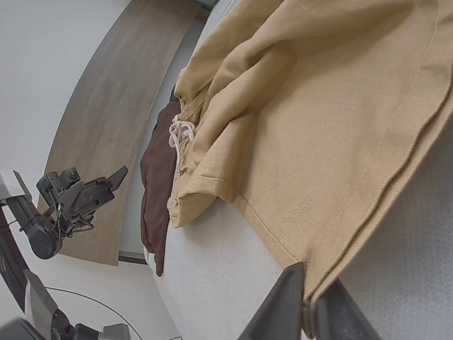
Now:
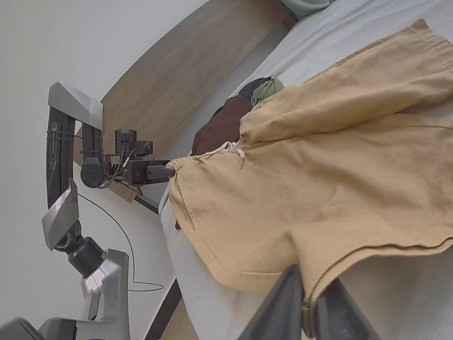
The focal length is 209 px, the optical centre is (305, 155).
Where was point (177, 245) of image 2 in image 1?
[166, 295]
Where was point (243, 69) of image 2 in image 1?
[172, 77]
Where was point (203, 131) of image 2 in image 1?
[146, 157]
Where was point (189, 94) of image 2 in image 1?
[126, 128]
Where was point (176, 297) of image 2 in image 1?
hidden
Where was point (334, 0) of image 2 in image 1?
out of view
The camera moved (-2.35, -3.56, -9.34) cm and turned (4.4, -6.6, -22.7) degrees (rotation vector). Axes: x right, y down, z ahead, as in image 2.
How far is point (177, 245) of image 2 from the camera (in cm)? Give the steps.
Match in image 1: (166, 295)
Lens distortion: too large to triangulate
Depth by eye ≈ 44.0 cm
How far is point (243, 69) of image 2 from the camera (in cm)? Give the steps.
Match in image 1: (172, 77)
Lens distortion: too large to triangulate
Depth by eye ≈ 112.9 cm
